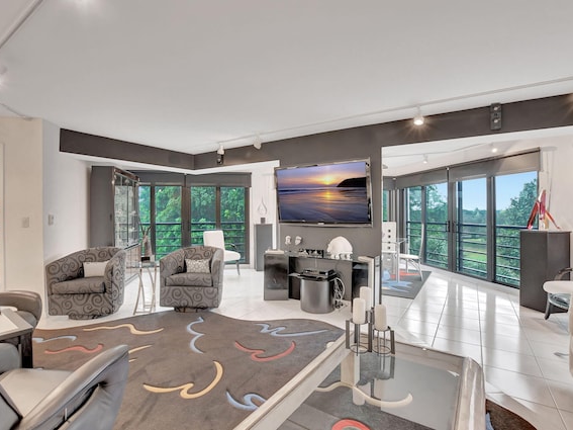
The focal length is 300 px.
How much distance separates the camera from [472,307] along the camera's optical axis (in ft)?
13.9

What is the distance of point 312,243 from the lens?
4570mm

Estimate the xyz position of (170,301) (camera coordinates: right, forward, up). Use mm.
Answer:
(-1552, 3935, -1146)

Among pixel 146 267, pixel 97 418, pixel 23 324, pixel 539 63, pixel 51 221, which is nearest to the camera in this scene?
pixel 97 418

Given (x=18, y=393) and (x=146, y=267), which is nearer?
(x=18, y=393)

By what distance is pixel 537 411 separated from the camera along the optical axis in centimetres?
204

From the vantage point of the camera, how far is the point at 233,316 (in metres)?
3.84

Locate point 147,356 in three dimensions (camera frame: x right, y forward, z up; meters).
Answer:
(-1.30, 2.74, -1.31)

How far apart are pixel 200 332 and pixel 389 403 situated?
2.18m

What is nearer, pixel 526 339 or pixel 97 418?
pixel 97 418

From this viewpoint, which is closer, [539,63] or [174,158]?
[539,63]

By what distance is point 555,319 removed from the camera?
374 centimetres

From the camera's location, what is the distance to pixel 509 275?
5.14 metres

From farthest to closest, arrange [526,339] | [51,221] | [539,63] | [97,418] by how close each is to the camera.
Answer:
[51,221], [526,339], [539,63], [97,418]

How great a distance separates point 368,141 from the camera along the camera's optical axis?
4042mm

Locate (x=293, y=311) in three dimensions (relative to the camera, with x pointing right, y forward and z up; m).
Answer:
(0.09, 4.06, -1.32)

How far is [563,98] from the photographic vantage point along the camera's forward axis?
301cm

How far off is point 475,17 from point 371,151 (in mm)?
2213

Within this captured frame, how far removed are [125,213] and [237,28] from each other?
4.76 metres

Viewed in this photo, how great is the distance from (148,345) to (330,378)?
198cm

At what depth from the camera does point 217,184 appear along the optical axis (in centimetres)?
700

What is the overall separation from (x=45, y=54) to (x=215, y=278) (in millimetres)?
2842

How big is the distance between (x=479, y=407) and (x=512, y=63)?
250cm
